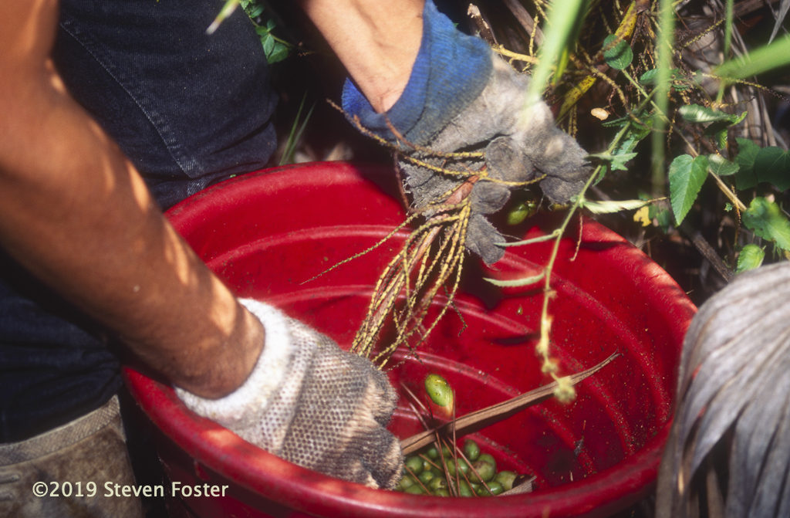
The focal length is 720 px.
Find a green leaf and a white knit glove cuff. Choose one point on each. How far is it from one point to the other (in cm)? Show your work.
Green leaf: pixel (613, 205), depth ≈ 57.1 cm
White knit glove cuff: pixel (258, 377), depth ≈ 49.3 cm
Gap across the image ≈ 29.2 cm
Depth gap = 57.1 - 49.3 = 7.8 cm
Total distance = √(gap across the image² + depth gap²) = √(29.2² + 7.8²) = 30.2 cm
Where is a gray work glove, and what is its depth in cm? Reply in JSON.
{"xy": [311, 405], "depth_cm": 51.8}
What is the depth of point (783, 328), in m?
0.39
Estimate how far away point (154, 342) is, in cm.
43.0
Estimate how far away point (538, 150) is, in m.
0.55
